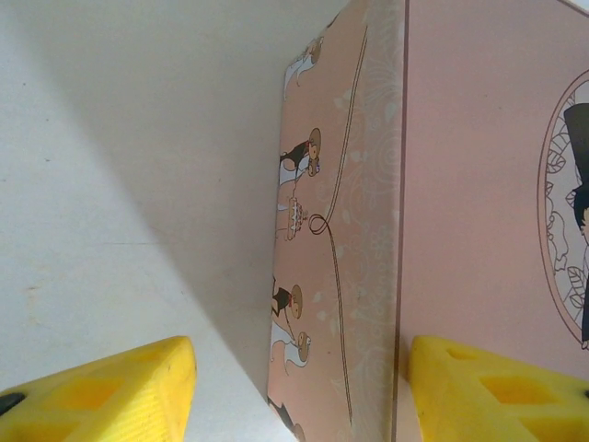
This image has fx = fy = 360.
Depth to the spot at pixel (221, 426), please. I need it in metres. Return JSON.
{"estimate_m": 0.153}
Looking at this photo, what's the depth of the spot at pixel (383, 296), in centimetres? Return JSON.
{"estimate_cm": 9.4}
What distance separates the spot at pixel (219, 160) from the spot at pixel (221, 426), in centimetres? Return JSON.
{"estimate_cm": 11.3}
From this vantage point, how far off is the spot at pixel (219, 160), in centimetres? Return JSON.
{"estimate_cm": 15.6}
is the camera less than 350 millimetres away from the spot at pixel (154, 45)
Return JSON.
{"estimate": true}
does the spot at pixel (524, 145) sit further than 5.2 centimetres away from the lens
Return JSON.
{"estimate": true}
